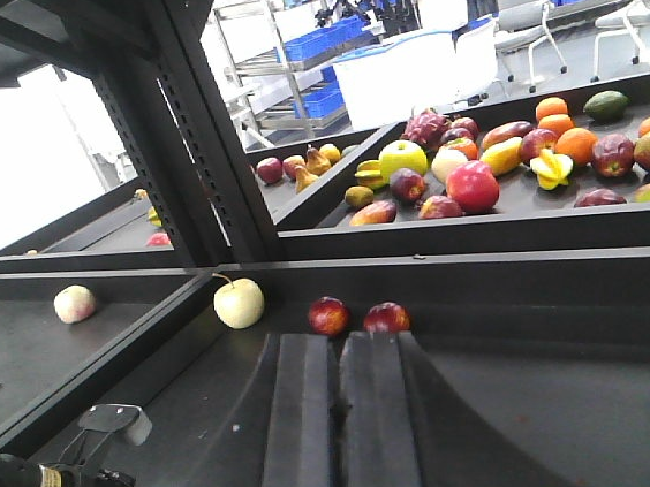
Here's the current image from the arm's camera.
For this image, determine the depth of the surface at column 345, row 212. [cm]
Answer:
approximately 130.7cm
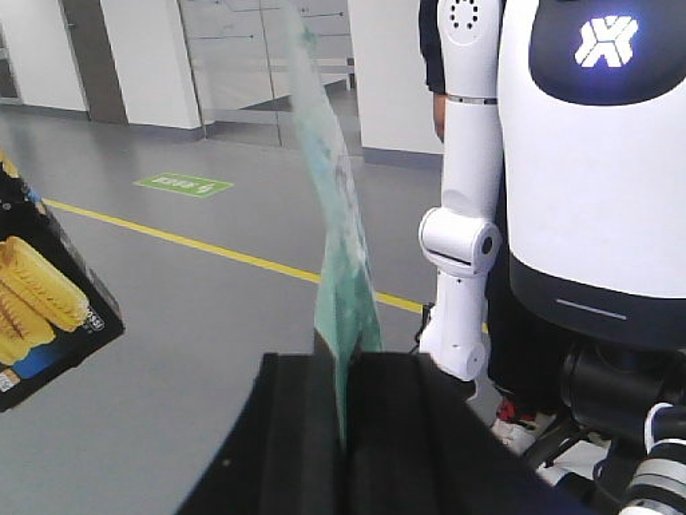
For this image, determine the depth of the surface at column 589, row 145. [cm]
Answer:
approximately 63.2cm
